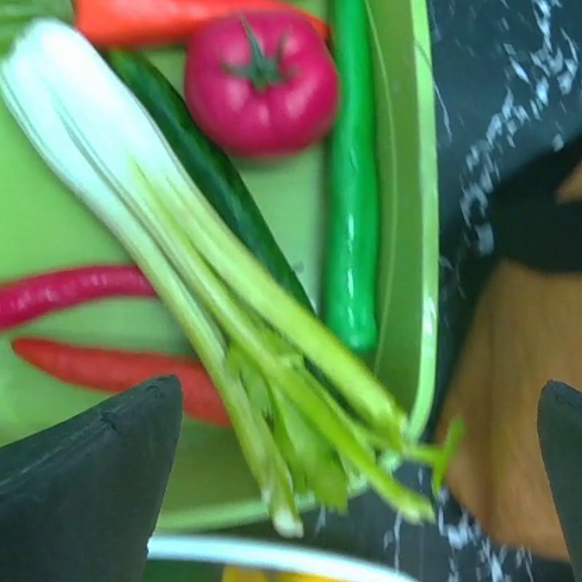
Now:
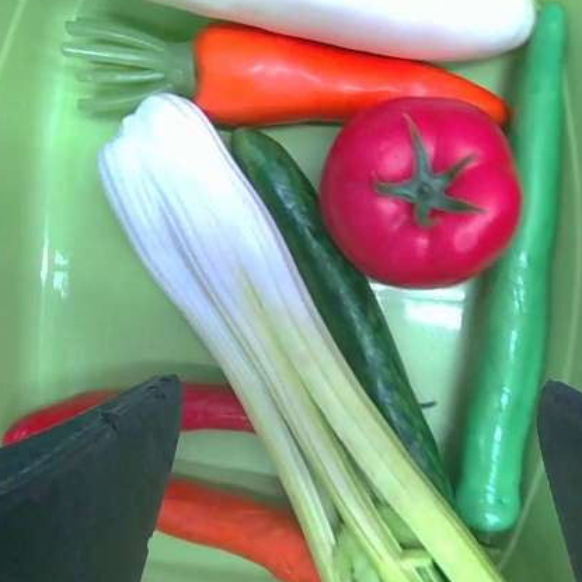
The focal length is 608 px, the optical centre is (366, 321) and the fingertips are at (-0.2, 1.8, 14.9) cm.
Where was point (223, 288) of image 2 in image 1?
[116, 171]
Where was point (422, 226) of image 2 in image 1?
[262, 97]
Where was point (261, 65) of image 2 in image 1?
out of view
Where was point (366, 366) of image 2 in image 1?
[237, 224]
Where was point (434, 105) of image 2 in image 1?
[263, 14]
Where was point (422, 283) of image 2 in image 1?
[272, 151]
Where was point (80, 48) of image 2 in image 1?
out of view
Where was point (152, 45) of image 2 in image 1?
out of view
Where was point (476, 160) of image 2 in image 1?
[298, 46]
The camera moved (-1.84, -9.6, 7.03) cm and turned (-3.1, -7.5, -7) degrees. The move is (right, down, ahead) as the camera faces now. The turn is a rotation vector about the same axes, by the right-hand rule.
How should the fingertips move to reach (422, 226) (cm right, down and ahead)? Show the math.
In image 1: (262, 97)
Lens distortion: small
Without the rotation = (262, 97) rotated by (3.1, 7.5, 7) degrees = (371, 55)
Disparity in y = 55 - 226 = -171 px
Pixels from centre = 55 - 321 = -266 px
Depth = (focal length · move down - pixels from centre · move ahead) / disparity = (608 · (-9.6) - (-266) · 7.03) / (-171) = (-5836.8 - (-1869.98)) / (-171) = -3966.82 / (-171) = 23.2 cm
Right of the camera = (x - centre x) · depth / focal length = (422 - 366) · 23.2 / 608 = 2.1 cm
Down from the camera = (y - centre y) · depth / focal length = (226 - 321) · 23.2 / 608 = -3.6 cm
From the fingertips = (right, down, depth) - fingertips = (2.1, -3.6, 23.2) - (-0.2, 1.8, 14.9) = (2.3, -5.4, 8.3) cm
Between the fingers? no
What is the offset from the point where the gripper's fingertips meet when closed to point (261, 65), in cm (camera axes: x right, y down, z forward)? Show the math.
In image 1: out of view, so can't triangulate
Depth ≈ 24.7 cm
Right of the camera = (x - centre x) · depth / focal length = (261 - 366) · 24.7 / 608 = -4.3 cm
Down from the camera = (y - centre y) · depth / focal length = (65 - 321) · 24.7 / 608 = -10.4 cm
From the fingertips = (right, down, depth) - fingertips = (-4.3, -10.4, 24.7) - (-0.2, 1.8, 14.9) = (-4.1, -12.2, 9.8) cm
Between the fingers? no
